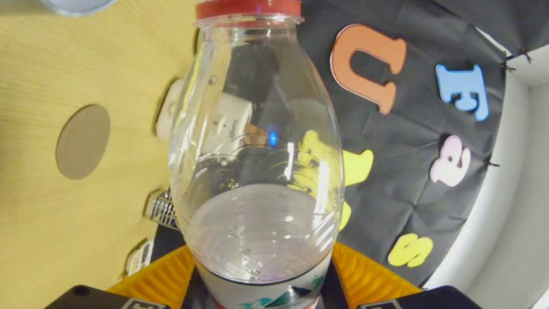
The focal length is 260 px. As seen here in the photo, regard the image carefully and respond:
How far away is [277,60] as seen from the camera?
0.076 m

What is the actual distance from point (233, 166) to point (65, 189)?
12.86 inches

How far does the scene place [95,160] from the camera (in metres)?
0.320

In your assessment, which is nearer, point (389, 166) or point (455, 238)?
point (389, 166)

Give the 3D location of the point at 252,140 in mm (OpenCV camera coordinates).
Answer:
(-6, -5, 75)

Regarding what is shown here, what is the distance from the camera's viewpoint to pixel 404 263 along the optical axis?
1.066m

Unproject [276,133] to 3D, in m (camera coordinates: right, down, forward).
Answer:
(0.001, -0.007, 0.076)

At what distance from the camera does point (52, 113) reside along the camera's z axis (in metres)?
0.216

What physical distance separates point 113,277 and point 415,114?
117.8cm

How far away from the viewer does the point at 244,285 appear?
89mm

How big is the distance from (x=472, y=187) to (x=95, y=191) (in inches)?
60.72

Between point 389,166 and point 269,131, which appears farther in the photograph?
point 389,166

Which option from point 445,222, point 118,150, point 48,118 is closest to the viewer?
point 48,118

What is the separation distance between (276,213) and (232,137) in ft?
0.097

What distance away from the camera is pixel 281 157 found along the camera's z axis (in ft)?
0.252

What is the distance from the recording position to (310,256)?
8.9cm

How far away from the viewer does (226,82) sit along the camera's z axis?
7.4 centimetres

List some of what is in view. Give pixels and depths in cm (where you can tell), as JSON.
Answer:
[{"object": "round brown coaster", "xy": [83, 141], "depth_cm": 28.4}, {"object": "clear bottle", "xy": [256, 161]}]
